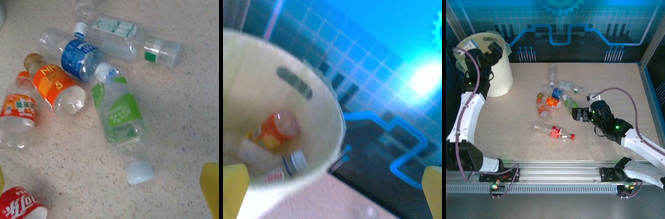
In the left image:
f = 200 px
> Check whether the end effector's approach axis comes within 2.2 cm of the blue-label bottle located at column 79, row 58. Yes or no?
No
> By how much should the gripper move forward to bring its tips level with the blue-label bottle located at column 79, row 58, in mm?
~247 mm
